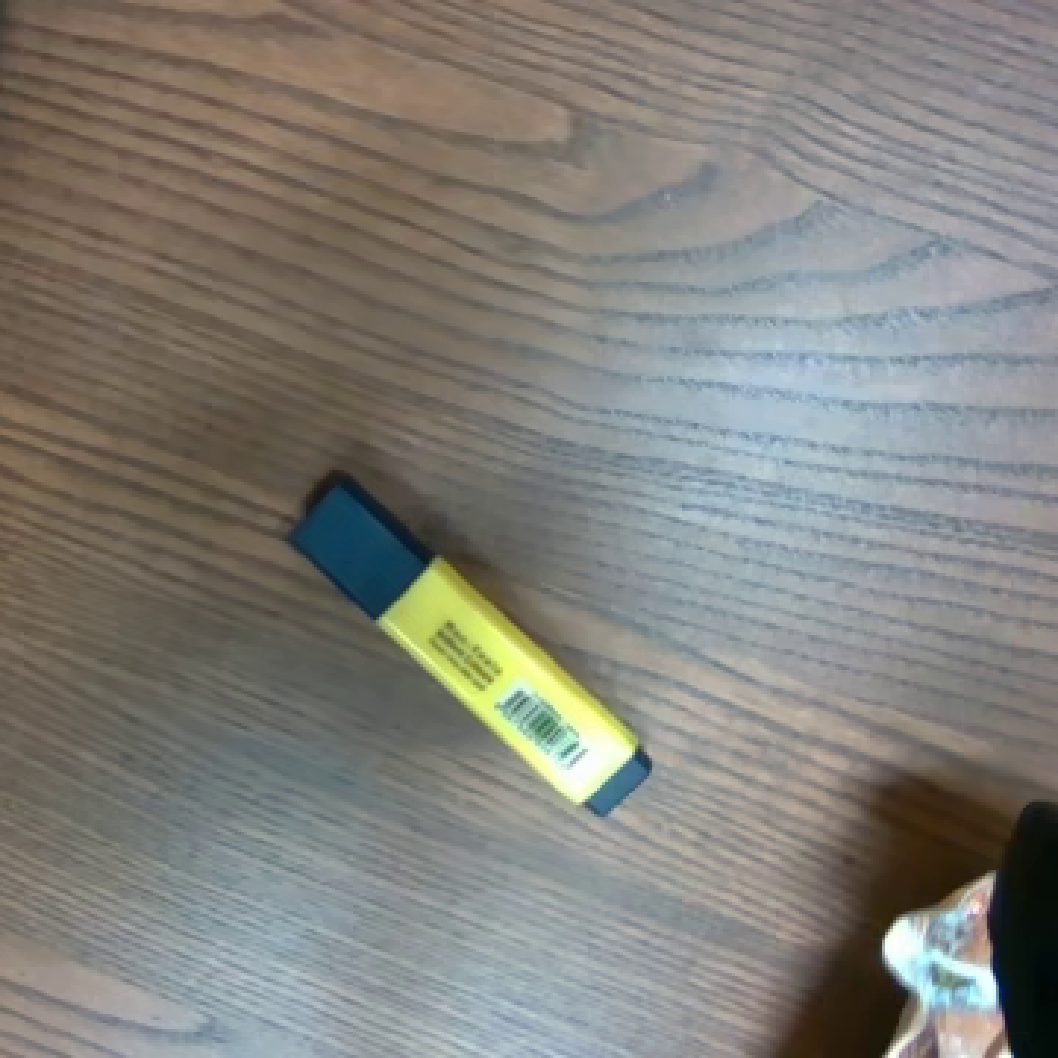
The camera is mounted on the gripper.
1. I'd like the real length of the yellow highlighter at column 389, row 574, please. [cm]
It's 11 cm long.
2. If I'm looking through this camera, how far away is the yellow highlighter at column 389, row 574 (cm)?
The yellow highlighter at column 389, row 574 sits about 25 cm away.
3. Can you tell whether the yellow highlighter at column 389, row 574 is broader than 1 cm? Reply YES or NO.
YES
